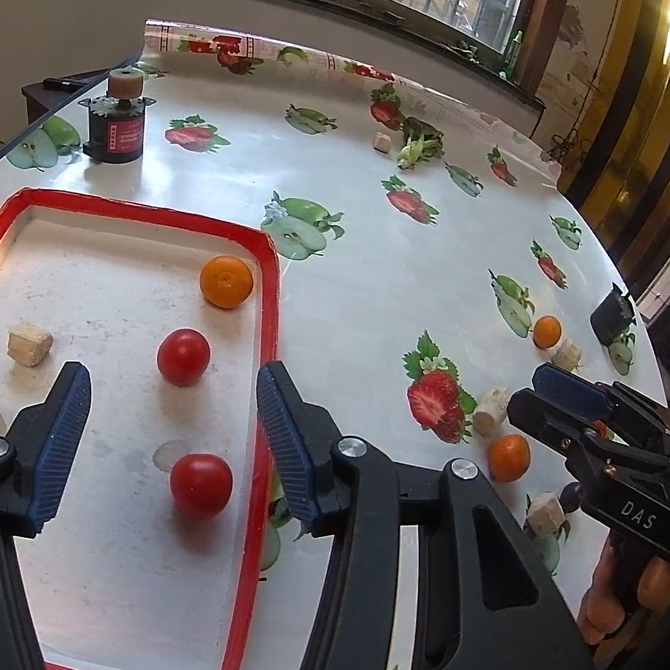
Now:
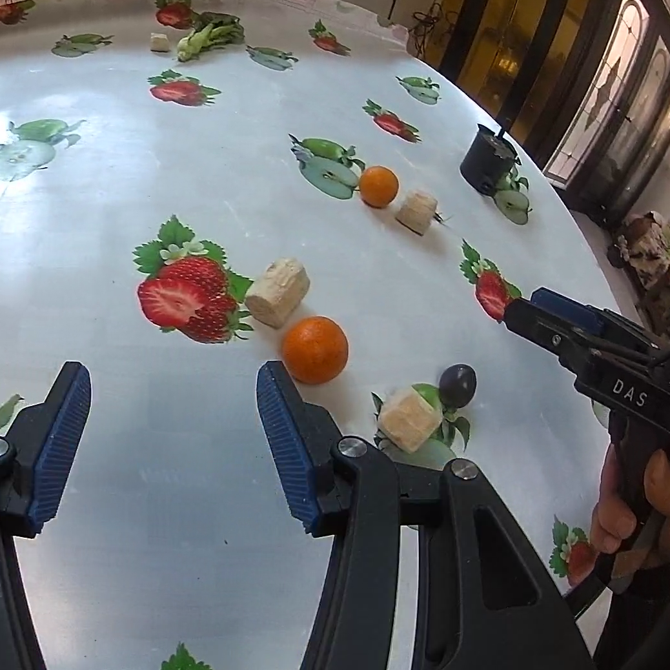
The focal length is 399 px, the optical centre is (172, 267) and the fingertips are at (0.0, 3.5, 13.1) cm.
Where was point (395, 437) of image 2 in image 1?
[537, 526]
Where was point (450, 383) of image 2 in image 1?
[569, 495]
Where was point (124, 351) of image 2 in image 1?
[400, 442]
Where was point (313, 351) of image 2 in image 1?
[512, 459]
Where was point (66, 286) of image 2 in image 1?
[357, 378]
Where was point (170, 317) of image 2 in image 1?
[427, 418]
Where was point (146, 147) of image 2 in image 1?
[399, 258]
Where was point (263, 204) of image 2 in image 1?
[478, 333]
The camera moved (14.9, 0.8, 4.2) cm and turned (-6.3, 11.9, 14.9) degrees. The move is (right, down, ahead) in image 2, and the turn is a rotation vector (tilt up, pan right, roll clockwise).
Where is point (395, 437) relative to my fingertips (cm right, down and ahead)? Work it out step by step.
Same point in image 1: (537, 526)
Lens distortion: too large to triangulate
Depth by eye ≈ 17.3 cm
Right of the camera ≈ 11.9 cm
Down from the camera ≈ 9.0 cm
Offset = (right, down, depth) - fingertips = (11.9, 9.0, 17.3) - (0.0, 3.5, 13.1) = (11.9, 5.5, 4.2) cm
If I closed now, would that point be between the fingertips? no
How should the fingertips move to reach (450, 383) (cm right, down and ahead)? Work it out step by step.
Same point in image 1: (569, 495)
Lens distortion: too large to triangulate
Depth by eye ≈ 19.1 cm
Right of the camera ≈ 16.9 cm
Down from the camera ≈ 7.0 cm
Offset = (right, down, depth) - fingertips = (16.9, 7.0, 19.1) - (0.0, 3.5, 13.1) = (16.9, 3.5, 6.0) cm
If I closed now, would that point be between the fingertips? no
